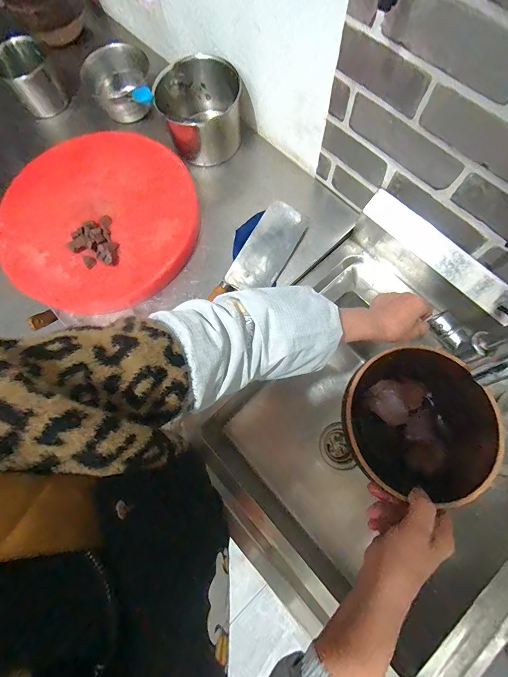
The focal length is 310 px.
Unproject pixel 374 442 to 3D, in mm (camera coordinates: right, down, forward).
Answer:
(164, 142, 420)

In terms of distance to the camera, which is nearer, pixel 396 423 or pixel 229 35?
pixel 396 423

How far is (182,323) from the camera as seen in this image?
27.1cm

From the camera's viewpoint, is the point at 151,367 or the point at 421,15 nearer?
the point at 151,367

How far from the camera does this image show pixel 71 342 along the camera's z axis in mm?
216

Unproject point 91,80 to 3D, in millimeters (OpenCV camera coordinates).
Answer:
(-367, -581, 694)

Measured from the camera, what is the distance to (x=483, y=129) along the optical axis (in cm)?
37.5

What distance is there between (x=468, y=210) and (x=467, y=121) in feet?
0.405

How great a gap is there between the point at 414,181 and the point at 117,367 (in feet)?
1.712

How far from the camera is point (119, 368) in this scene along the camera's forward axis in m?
0.221

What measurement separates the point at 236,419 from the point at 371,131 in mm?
645

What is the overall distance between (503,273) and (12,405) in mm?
627

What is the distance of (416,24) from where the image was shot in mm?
355

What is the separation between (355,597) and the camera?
31.0 centimetres

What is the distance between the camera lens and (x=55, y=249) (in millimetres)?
614

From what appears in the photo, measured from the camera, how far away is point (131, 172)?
644 millimetres

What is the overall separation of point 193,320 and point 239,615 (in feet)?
4.097

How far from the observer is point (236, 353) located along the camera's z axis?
0.298m

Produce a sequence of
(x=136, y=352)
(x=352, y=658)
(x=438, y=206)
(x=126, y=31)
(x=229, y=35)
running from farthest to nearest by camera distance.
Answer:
(x=126, y=31) → (x=229, y=35) → (x=438, y=206) → (x=352, y=658) → (x=136, y=352)

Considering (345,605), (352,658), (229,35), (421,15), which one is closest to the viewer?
(352,658)

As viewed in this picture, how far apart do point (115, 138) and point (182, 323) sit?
24.03 inches

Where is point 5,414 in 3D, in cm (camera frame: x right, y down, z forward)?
(-12.4, 3.8, 15.4)

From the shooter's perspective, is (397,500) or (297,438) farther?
(297,438)
